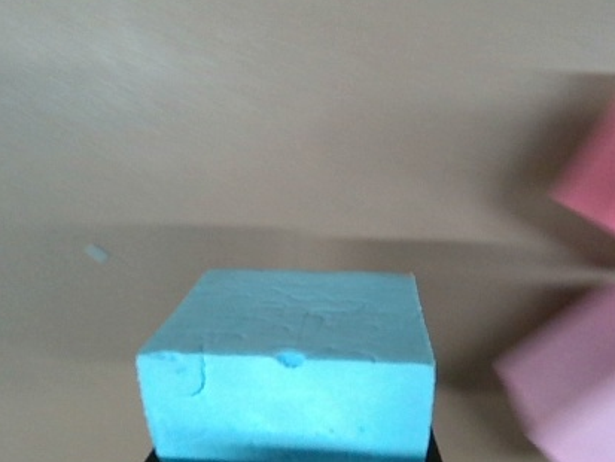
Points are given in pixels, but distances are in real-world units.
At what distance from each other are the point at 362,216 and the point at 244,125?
62 millimetres

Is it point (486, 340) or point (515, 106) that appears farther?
point (486, 340)

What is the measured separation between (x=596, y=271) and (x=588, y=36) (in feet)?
0.319

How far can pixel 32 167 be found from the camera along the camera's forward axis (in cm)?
25.6

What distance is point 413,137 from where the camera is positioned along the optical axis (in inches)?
9.35

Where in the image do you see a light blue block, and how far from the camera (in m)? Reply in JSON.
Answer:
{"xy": [285, 398], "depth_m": 0.119}

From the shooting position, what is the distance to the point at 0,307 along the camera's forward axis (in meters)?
0.272

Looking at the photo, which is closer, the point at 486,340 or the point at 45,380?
the point at 486,340

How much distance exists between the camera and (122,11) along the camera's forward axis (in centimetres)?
23.8

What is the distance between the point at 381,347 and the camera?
122mm

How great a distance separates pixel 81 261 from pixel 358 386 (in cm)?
18.5

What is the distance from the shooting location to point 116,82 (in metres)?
0.245

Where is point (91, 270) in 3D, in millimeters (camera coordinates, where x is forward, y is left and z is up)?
(264, 97, -18)

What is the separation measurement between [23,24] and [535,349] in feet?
0.831

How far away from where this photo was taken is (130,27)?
239 mm

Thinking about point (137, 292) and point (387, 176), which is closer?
point (387, 176)

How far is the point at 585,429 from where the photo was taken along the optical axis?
195mm

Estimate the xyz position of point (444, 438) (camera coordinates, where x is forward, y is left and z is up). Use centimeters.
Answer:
(26.6, -6.5, -9.8)
